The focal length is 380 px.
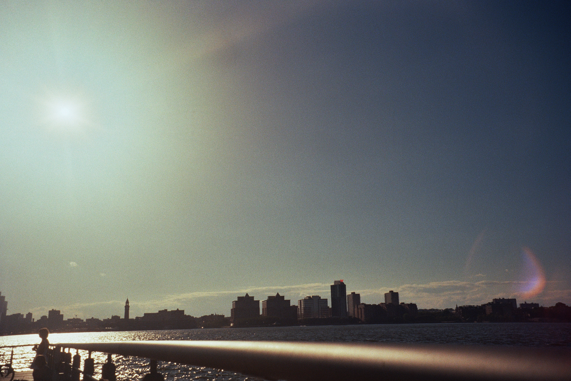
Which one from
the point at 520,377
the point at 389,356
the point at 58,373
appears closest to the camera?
the point at 520,377

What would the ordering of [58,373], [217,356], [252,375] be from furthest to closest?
[58,373] → [217,356] → [252,375]

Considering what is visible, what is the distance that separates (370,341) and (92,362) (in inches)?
208

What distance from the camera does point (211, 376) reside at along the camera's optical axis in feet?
134

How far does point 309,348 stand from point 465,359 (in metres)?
0.46

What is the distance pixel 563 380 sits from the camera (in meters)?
0.68

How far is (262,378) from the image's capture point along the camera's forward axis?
4.15 ft

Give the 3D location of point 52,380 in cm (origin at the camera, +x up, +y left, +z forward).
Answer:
(-340, 417, 682)

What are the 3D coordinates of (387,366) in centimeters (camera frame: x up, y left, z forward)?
(-41, -24, 90)

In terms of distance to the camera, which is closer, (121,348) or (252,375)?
(252,375)

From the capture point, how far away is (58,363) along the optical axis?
22.8ft

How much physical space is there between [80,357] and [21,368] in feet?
56.4

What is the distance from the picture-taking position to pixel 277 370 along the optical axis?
115 centimetres

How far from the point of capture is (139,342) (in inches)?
95.3

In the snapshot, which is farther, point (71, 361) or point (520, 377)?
point (71, 361)

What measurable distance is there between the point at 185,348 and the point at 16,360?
79030mm

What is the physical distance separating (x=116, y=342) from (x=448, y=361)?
2.59 m

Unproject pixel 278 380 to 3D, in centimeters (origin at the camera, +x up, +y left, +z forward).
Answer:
(-59, 2, 119)

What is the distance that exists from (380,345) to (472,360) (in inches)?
10.5

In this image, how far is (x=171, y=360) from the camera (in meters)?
1.84

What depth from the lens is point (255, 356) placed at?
126 centimetres

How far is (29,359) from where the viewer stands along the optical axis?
6278 cm

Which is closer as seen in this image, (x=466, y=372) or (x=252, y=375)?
(x=466, y=372)
